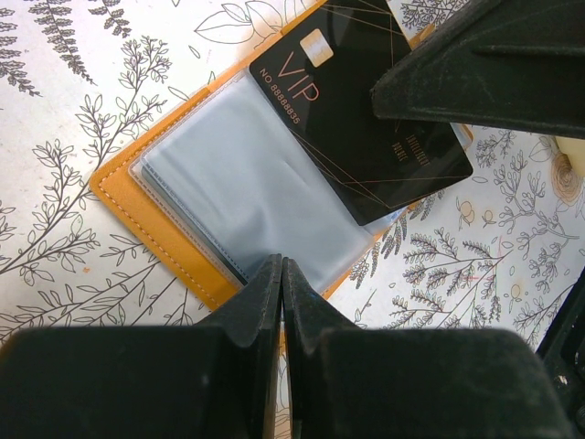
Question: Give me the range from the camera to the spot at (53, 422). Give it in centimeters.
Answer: I'd estimate 2.9cm.

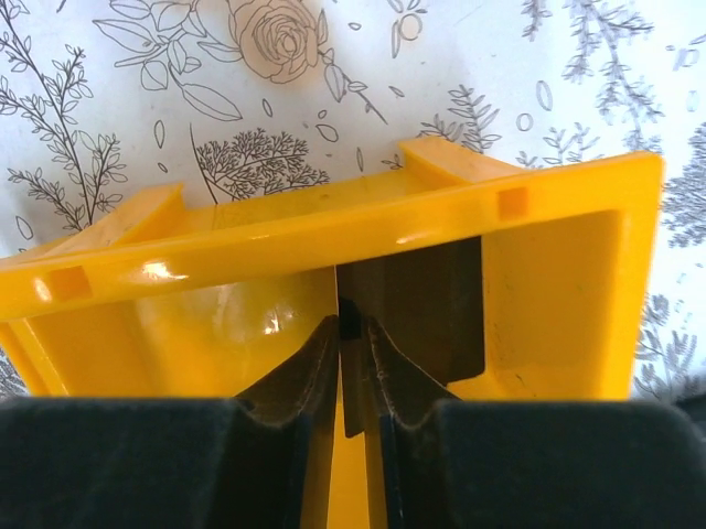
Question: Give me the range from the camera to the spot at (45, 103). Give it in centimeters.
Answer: I'd estimate 13.7cm.

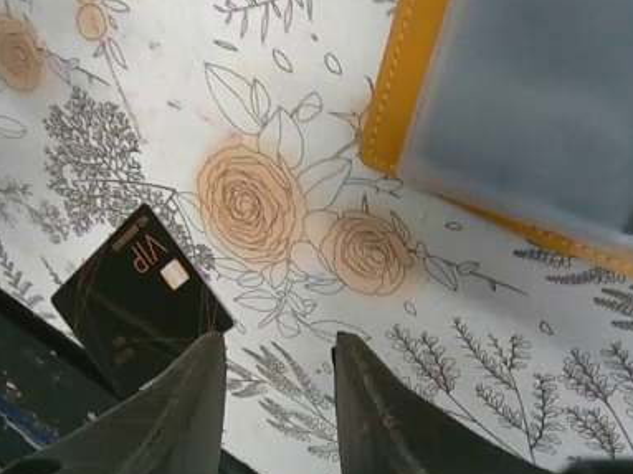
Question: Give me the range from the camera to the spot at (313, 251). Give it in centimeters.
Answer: I'd estimate 19.9cm.

